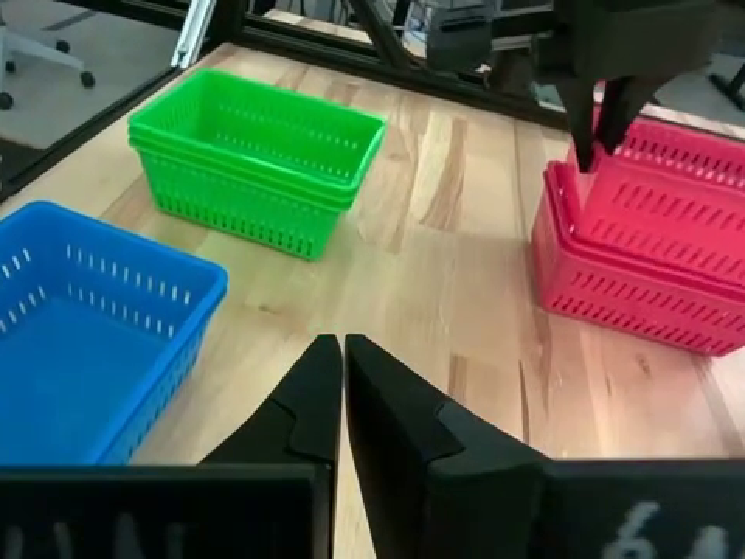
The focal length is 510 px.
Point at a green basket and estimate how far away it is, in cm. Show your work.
Pixel: (270, 194)
Edges: (130, 117), (355, 192)
Size in pixels = sqrt((355 - 130)^2 + (192 - 117)^2) = 237 px
Real size ≈ 15.2 cm
Distance from the camera = focal length * real size / size in pixels = 510 * 15.2 / 237 = 32.7 cm
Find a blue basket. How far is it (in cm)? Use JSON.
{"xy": [16, 365], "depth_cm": 25.4}
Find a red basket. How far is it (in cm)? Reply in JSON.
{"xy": [609, 288], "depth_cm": 32.3}
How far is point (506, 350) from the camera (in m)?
0.324
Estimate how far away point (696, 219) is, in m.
0.284
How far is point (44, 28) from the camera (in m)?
2.593
